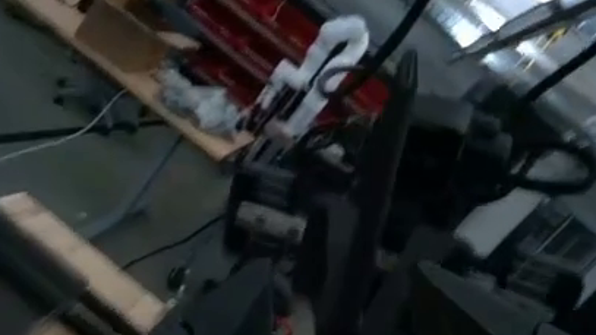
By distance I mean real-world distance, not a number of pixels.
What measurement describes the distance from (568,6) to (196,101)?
2.063 metres

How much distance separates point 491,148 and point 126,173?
322.6cm

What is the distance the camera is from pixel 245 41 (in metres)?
4.227

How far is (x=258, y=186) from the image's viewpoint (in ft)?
0.900

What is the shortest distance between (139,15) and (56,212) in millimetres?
1059

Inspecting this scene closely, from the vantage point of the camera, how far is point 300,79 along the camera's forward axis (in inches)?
91.85

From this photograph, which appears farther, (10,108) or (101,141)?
(101,141)

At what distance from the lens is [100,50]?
7.042ft

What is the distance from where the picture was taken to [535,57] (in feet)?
14.044

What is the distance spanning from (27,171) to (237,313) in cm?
278.7

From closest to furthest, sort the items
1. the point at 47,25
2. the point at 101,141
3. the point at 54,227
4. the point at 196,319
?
the point at 196,319 < the point at 54,227 < the point at 47,25 < the point at 101,141

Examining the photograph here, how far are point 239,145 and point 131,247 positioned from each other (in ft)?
2.663

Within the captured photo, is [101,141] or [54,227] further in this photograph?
[101,141]

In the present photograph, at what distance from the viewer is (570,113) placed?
4621 mm

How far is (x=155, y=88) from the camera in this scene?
229.4cm

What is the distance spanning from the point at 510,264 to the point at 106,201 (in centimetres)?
280.4

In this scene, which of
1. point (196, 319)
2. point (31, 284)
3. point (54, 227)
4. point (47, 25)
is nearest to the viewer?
point (196, 319)

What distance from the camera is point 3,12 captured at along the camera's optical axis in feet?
13.535

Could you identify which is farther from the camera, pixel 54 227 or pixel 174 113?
pixel 174 113

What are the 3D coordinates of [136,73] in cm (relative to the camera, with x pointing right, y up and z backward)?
(-76.4, 44.2, -229.6)

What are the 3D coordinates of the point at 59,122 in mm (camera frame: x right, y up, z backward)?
(-1571, 296, -3157)

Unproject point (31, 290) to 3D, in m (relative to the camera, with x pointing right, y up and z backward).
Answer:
(-0.368, -0.170, -0.645)

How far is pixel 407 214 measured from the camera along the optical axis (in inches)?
10.29
